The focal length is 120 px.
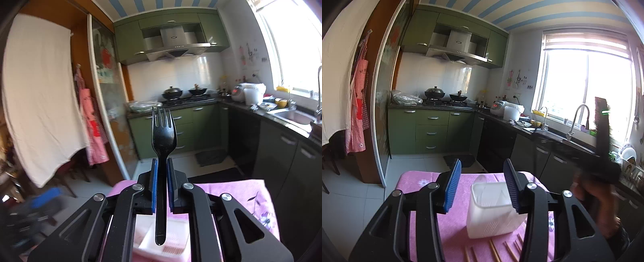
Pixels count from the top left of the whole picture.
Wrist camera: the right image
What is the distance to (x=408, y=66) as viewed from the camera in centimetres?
156.7

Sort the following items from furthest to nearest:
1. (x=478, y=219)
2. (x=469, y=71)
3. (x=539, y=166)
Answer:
(x=469, y=71) → (x=539, y=166) → (x=478, y=219)

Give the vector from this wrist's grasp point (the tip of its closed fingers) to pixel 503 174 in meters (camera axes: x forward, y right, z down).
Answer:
(0.400, 0.097, 0.158)

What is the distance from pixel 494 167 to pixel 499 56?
185.2 cm

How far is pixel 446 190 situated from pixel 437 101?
189.6 cm

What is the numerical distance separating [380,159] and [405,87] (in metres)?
1.26

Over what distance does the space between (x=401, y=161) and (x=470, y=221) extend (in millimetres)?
1724

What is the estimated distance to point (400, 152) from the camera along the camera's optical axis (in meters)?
1.50

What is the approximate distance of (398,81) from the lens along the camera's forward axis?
5.079 feet

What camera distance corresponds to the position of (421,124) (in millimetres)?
1532

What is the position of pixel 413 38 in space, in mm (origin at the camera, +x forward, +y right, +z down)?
(1154, -950, -1306)

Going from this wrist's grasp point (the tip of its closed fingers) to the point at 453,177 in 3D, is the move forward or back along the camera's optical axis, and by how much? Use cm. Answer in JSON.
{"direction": "back", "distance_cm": 3.9}

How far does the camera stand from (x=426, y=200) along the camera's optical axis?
0.06 metres

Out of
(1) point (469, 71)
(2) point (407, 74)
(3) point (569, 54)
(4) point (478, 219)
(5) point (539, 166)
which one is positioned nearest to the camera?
(4) point (478, 219)

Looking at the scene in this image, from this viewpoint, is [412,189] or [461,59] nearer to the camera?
[412,189]

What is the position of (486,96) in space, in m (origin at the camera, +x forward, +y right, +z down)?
(2.391, 0.085, -0.704)

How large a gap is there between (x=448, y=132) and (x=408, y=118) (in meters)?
0.62

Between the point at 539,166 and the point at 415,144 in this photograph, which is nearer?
the point at 539,166

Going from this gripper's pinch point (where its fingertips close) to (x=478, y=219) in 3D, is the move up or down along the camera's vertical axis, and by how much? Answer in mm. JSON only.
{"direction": "down", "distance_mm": 121}

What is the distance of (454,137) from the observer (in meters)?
1.86

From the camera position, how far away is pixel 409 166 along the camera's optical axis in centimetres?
144.5

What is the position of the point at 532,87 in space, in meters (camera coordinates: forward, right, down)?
(1.623, 0.742, -0.648)

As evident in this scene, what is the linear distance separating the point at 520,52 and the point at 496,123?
137.4 cm

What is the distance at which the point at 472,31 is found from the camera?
1.50 metres

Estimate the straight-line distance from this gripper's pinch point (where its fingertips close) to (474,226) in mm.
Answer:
170

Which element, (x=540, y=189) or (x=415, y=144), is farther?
(x=415, y=144)

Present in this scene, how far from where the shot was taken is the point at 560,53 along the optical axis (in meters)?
1.25
